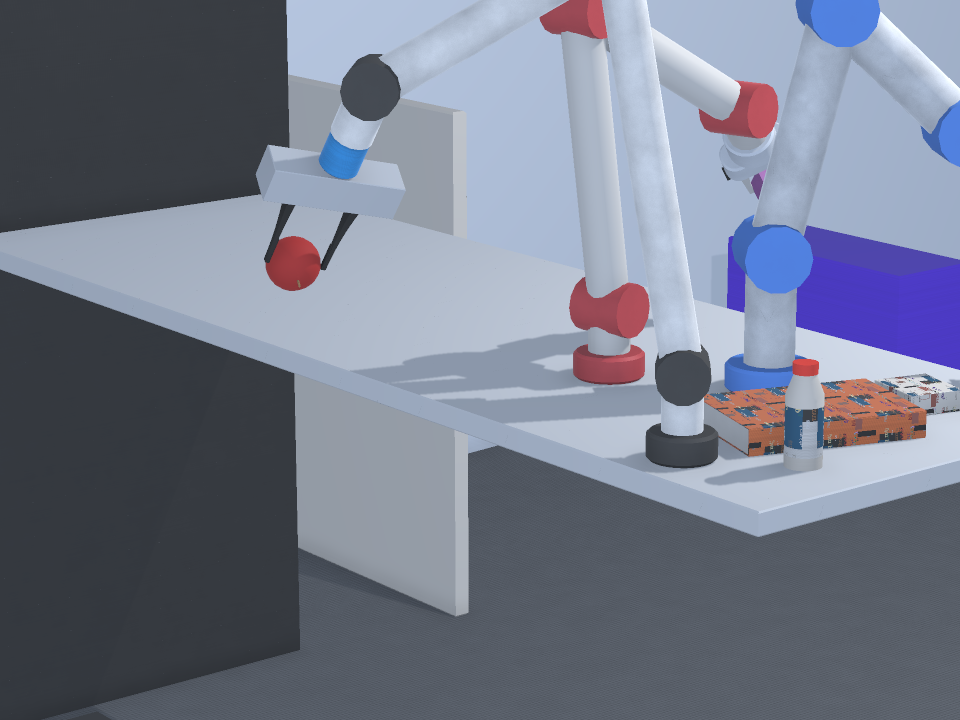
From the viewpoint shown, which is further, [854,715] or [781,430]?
[854,715]

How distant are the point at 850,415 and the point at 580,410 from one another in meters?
0.350

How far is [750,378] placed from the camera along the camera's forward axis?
3.476m

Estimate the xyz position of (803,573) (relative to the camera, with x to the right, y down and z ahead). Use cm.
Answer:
(63.8, 42.1, 543.3)

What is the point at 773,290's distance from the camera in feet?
11.316

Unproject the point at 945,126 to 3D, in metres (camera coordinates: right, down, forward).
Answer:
(0.578, -0.290, 3.419)

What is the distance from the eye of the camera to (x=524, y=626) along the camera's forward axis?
5.147 metres

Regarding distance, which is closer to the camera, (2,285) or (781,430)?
(781,430)

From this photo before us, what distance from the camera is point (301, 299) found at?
13.170 feet

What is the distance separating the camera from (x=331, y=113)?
5.249 meters

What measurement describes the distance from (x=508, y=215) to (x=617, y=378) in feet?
8.769

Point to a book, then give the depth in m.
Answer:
[843,417], 3.274 m

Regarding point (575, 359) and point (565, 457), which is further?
point (575, 359)

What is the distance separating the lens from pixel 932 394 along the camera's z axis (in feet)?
11.152

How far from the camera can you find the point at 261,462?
16.051 ft

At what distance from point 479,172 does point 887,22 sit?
274.4cm

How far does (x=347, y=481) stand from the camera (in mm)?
5408

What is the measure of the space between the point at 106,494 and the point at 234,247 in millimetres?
588
